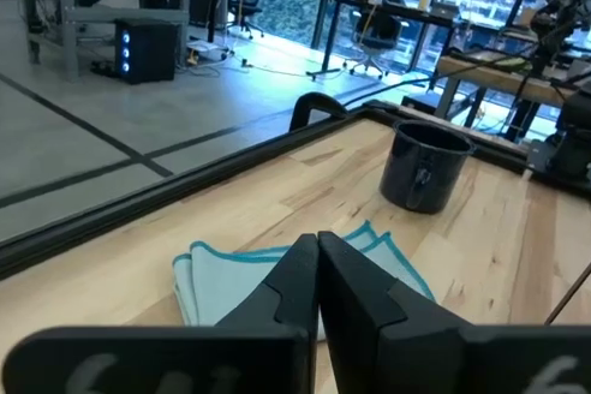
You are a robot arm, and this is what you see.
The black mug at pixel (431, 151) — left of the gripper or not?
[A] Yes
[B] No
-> [B] No
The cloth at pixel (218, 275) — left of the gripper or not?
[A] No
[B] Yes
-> [B] Yes
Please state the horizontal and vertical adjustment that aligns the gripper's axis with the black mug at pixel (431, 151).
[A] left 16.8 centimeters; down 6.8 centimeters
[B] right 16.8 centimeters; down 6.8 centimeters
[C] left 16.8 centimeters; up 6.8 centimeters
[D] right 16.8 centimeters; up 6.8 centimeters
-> [B] right 16.8 centimeters; down 6.8 centimeters
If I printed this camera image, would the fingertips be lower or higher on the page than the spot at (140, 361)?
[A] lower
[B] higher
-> [B] higher
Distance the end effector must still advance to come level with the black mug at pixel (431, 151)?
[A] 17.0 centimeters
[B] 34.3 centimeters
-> [B] 34.3 centimeters
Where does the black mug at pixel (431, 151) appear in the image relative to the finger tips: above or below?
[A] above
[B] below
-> [A] above
